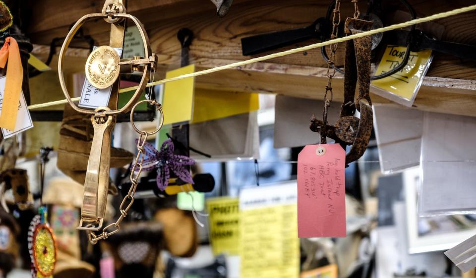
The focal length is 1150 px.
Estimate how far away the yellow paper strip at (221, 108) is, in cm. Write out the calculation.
Edges: (193, 106), (259, 106)
True span ≈ 11.8 cm
Apparent span = 259 − 193 = 66 px
Distance = focal length × true span / apparent span = 1150 × 11.8 / 66 = 205.6 cm
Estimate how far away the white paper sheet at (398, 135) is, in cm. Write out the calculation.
Edges: (397, 106), (397, 172)
True span ≈ 10.6 cm
Apparent span = 172 − 106 = 66 px
Distance = focal length × true span / apparent span = 1150 × 10.6 / 66 = 184.7 cm
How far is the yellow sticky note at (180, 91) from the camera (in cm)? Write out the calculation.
Edges: (179, 68), (176, 123)
True span ≈ 8.4 cm
Apparent span = √((179 − 176)² + (123 − 68)²) = 55 px
Distance = focal length × true span / apparent span = 1150 × 8.4 / 55 = 175.6 cm
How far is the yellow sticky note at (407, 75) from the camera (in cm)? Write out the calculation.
Edges: (426, 49), (410, 100)
True span ≈ 7.7 cm
Apparent span = √((426 − 410)² + (100 − 49)²) = 53 px
Distance = focal length × true span / apparent span = 1150 × 7.7 / 53 = 167.1 cm
